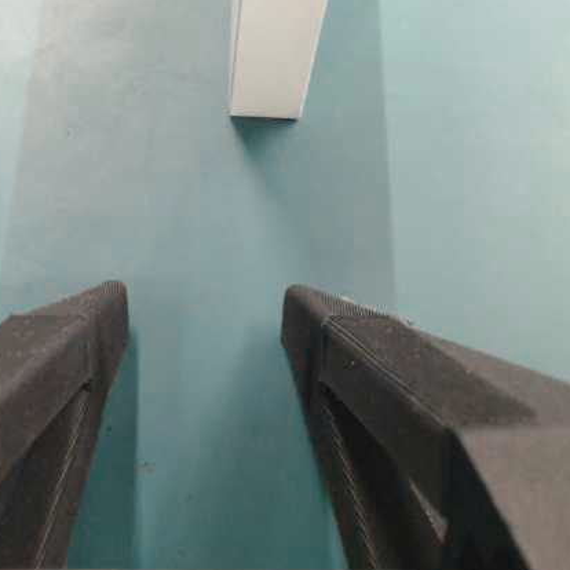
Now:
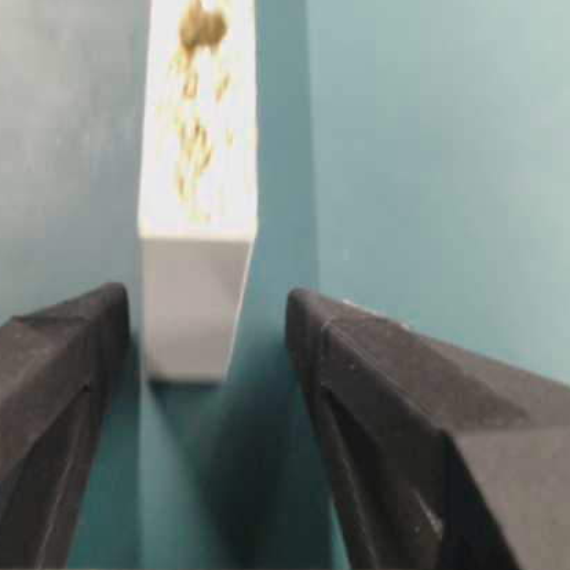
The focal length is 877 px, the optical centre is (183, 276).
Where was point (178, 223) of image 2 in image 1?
out of view
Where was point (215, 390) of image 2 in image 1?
[290, 127]
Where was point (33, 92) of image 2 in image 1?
out of view
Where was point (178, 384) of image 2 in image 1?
[257, 122]
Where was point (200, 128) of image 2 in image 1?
out of view
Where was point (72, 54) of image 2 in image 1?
out of view
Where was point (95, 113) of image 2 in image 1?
out of view
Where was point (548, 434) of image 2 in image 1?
on the gripper
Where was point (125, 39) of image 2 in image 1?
out of view
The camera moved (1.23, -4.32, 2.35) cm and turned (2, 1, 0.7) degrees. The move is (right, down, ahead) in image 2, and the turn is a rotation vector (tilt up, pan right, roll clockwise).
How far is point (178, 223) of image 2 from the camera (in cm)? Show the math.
Match in image 1: out of view, so can't triangulate
Estimated depth: about 11.1 cm
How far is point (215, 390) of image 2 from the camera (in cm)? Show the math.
Match in image 1: (290, 127)
Lens distortion: small
Corrected for the turn = (290, 127) rotated by (-2, -1, -0.7) degrees = (272, 157)
Disparity in y = 157 - 390 = -233 px
Pixels from centre = 157 - 276 = -119 px
Depth = (focal length * move down - pixels from centre * move ahead) / disparity = (877 * (-4.32) - (-119) * 2.35) / (-233) = (-3788.64 - (-279.65)) / (-233) = -3508.99 / (-233) = 15.1 cm
